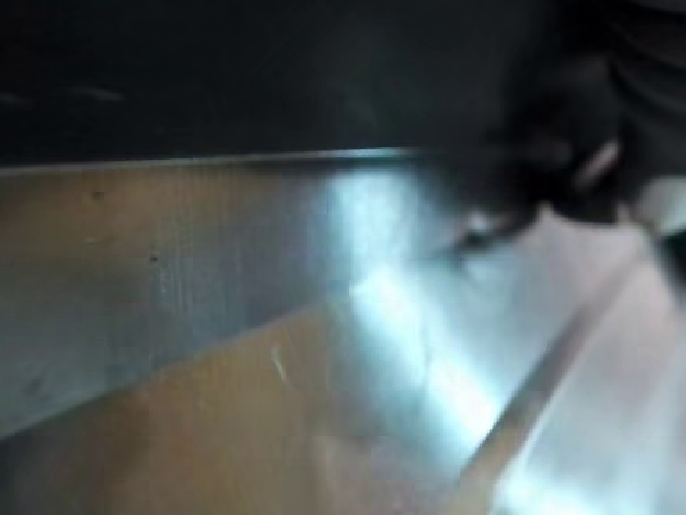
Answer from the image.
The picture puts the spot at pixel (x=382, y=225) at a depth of 76 mm.
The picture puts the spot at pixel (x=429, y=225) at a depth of 84 mm.
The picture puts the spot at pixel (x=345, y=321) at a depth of 71 mm.
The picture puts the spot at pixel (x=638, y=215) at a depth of 90 mm.
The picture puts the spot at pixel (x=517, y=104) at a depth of 84 mm.
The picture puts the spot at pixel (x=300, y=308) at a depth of 66 mm.
